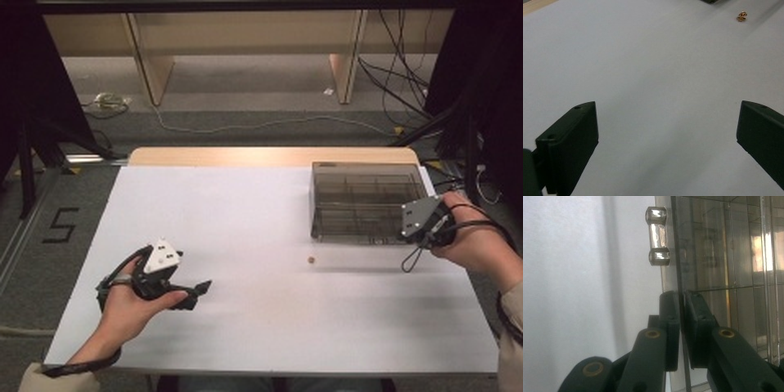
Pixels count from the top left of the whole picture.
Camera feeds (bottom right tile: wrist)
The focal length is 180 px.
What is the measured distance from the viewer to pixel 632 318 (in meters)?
0.19

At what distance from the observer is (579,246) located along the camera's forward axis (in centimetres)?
17.5

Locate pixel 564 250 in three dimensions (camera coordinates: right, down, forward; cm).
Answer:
(-8.3, -4.0, 17.1)

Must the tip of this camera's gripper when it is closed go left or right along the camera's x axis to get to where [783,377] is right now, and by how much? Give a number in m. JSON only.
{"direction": "right", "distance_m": 0.025}

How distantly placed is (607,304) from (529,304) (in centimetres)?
6.6

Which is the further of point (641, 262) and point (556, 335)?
point (641, 262)

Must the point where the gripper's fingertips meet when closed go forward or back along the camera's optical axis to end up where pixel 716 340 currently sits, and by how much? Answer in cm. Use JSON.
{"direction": "back", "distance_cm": 4.6}

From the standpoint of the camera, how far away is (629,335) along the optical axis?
0.622 ft

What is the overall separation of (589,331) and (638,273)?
76 mm

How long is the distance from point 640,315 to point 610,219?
10.4 centimetres

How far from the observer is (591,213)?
0.18 meters

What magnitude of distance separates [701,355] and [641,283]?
0.13m

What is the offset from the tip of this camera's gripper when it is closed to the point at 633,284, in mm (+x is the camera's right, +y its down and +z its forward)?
(-36, -17, 79)

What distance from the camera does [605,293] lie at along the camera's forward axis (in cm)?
18.2

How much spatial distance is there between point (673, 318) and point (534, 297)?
142 millimetres

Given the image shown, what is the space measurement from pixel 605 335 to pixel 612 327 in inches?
0.44

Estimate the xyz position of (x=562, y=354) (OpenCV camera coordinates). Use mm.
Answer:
(-84, 57, 170)

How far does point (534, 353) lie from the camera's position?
163 millimetres

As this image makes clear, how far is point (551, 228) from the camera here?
16.7 cm

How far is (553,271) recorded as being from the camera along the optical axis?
0.551ft

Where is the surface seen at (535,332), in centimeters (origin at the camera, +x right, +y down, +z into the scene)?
(-10.4, 3.4, 16.3)

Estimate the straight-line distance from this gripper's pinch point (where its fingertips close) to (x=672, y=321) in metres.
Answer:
0.04

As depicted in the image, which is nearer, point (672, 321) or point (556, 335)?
point (672, 321)

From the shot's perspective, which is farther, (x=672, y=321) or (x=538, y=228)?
(x=538, y=228)

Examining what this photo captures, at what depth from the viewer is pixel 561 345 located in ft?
0.56
